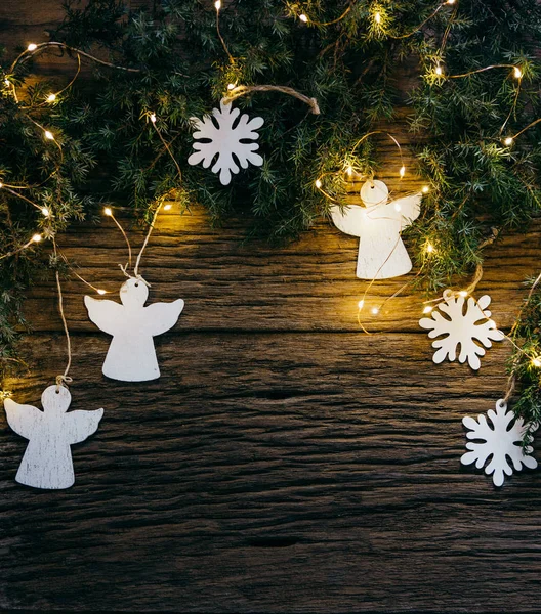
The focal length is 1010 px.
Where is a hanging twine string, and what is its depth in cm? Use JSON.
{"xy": [69, 342], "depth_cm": 74.7}
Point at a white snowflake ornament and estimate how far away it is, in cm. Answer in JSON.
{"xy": [226, 141], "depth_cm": 73.7}
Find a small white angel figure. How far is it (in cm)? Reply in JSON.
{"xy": [50, 437], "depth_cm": 73.3}
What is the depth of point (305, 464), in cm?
74.2
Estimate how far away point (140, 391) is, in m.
0.746
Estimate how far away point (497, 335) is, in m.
0.753
